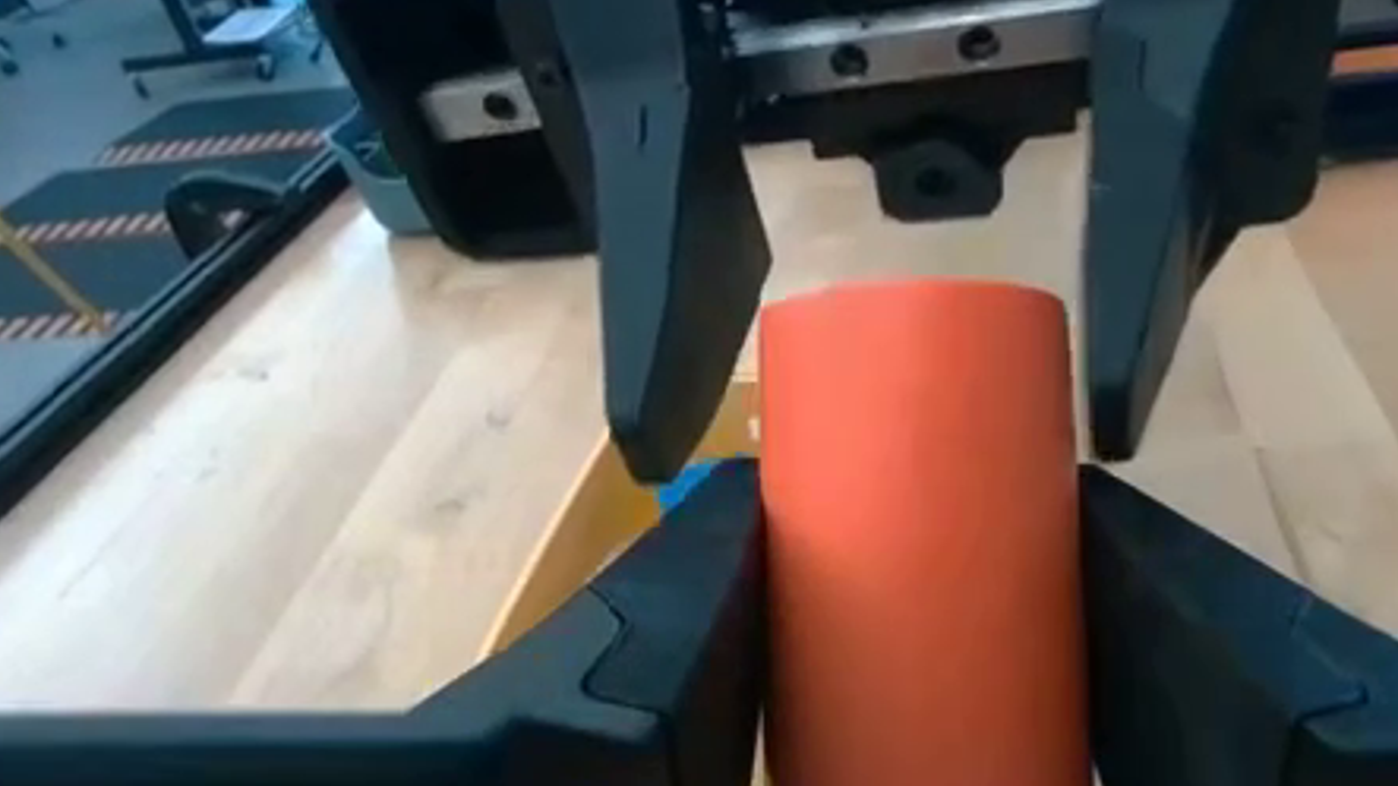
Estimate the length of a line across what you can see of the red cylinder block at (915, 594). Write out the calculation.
Actual span ≈ 2.6 cm
Endpoints: (769, 600), (1081, 589)
Span in the image = √((1081 − 769)² + (600 − 589)²) = 312 px
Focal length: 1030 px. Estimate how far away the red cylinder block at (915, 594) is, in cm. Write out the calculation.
Depth = focal length × actual span ÷ span in the image = 1030 × 2.6 ÷ 312 = 8.6 cm
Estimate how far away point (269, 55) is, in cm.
395.8
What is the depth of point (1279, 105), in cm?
13.8
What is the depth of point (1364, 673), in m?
0.06
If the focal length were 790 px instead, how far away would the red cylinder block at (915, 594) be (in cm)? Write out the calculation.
Depth = focal length × actual span ÷ span in the image = 790 × 2.6 ÷ 312 = 6.6 cm
